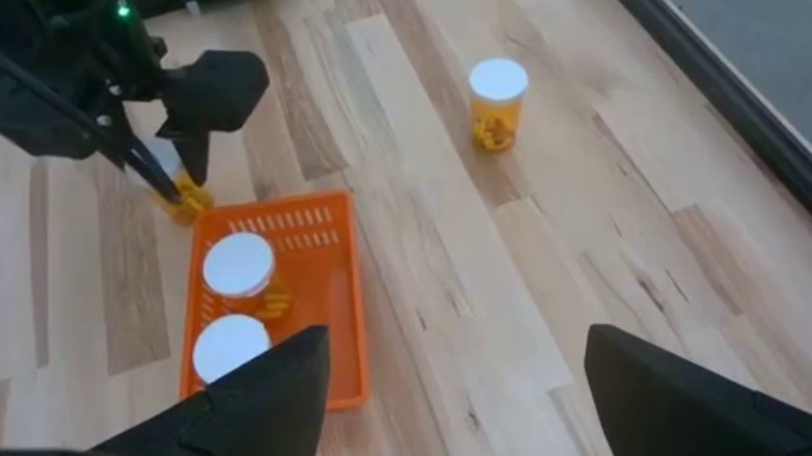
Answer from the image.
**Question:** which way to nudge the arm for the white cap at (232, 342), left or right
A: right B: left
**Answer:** B

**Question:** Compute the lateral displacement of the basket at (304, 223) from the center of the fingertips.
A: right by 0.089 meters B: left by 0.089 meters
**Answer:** B

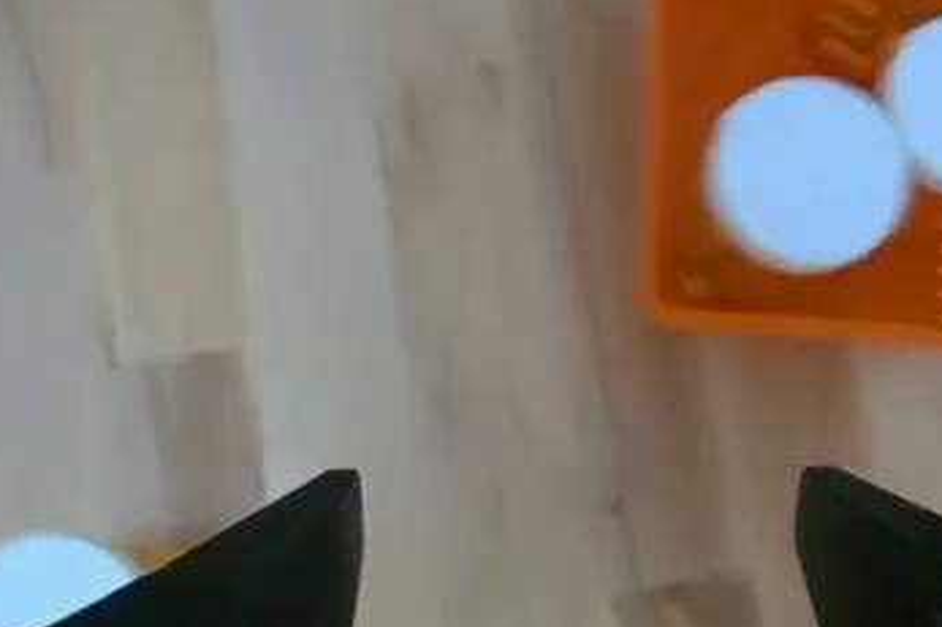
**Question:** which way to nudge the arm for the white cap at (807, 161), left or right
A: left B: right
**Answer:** B

